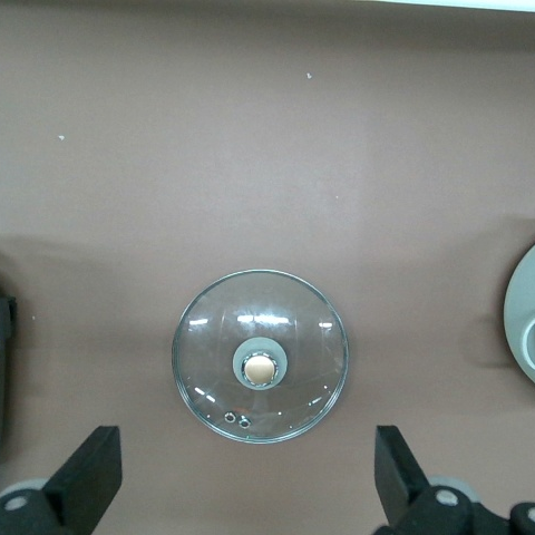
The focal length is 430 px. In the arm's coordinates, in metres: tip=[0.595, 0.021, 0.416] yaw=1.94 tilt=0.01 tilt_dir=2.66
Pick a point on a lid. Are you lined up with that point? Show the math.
Lid: pixel (259, 351)
Spot straight below the gripper: (266, 293)
Error right in the image ≈ -0.010 m
Error up in the image ≈ -0.068 m
Image right, in the arm's axes = (cos(yaw), sin(yaw)) = (cos(1.94), sin(1.94)) = (-0.361, 0.933)
Image up, in the arm's axes = (-sin(yaw), cos(yaw)) = (-0.933, -0.361)
Move = error right × image right + error up × image up = -0.010 × (-0.361, 0.933) + (-0.068) × (-0.933, -0.361) = (0.067, 0.015) m
Target = tip + move = (0.595, 0.021) + (0.067, 0.015) = (0.662, 0.036) m
Distance to move = √(0.067² + 0.015²) = 0.069 m
Lined up (within 0.02 m)? 0.069 ≥ 0.02, so no
